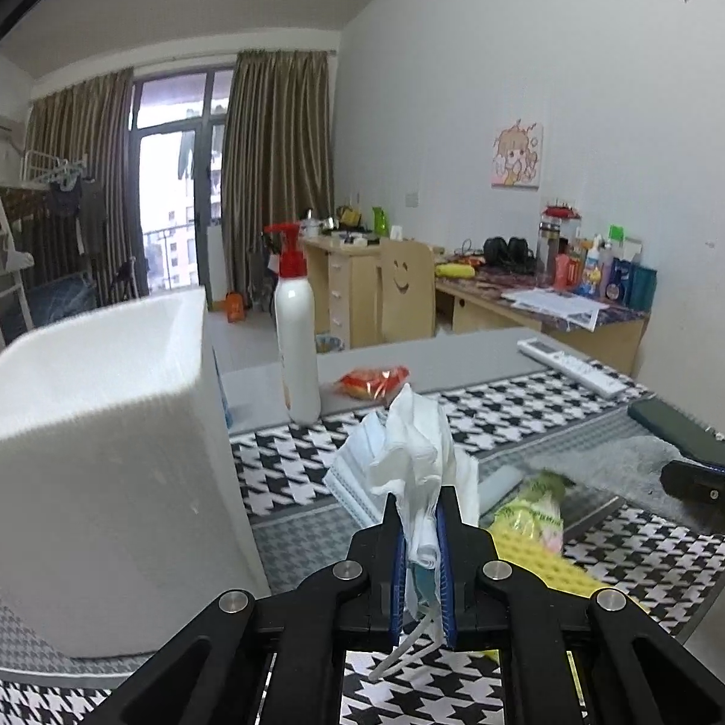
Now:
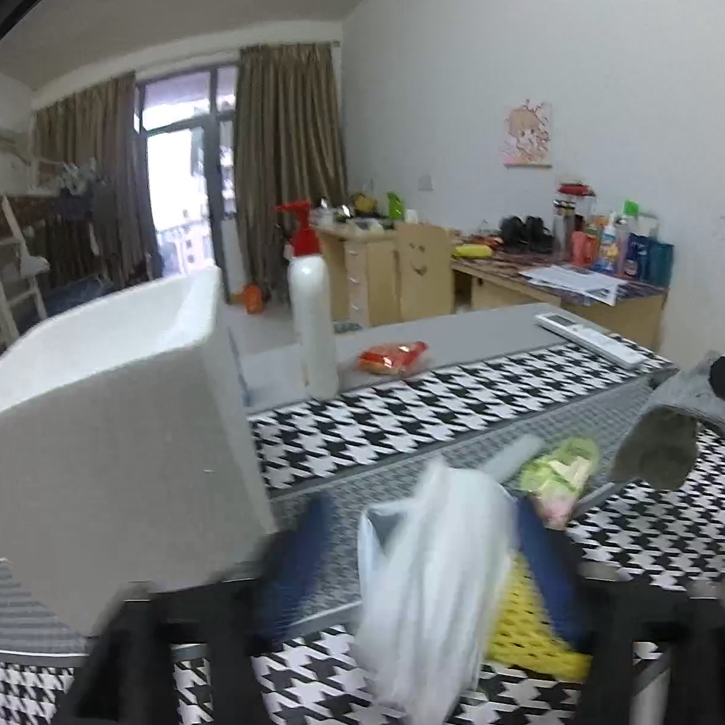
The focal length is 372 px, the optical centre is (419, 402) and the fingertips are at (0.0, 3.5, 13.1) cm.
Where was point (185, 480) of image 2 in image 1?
[171, 520]
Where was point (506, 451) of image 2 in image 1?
[485, 483]
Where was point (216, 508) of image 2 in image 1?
[201, 545]
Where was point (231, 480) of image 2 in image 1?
[216, 521]
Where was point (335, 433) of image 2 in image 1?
[316, 459]
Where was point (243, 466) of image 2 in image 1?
[228, 502]
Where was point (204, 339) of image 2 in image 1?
[191, 382]
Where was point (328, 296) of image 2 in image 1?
[313, 319]
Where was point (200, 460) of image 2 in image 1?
[186, 498]
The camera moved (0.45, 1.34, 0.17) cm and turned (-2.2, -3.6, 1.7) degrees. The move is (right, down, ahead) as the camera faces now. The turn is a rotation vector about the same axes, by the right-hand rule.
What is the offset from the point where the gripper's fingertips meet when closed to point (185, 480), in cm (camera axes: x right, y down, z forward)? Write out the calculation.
Match in image 1: (171, 520)
Lens distortion: too large to triangulate
Depth ≈ 13.0 cm
Right of the camera ≈ -9.7 cm
Down from the camera ≈ 3.2 cm
From the fingertips = (right, down, depth) - fingertips = (-9.7, 3.2, 13.0) - (0.0, 3.5, 13.1) = (-9.7, -0.3, -0.1) cm
Between the fingers? no
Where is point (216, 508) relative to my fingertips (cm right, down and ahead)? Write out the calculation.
Match in image 1: (201, 545)
Lens distortion: too large to triangulate
Depth ≈ 14.4 cm
Right of the camera ≈ -9.1 cm
Down from the camera ≈ 4.7 cm
From the fingertips = (right, down, depth) - fingertips = (-9.1, 4.7, 14.4) - (0.0, 3.5, 13.1) = (-9.1, 1.2, 1.3) cm
Between the fingers? no
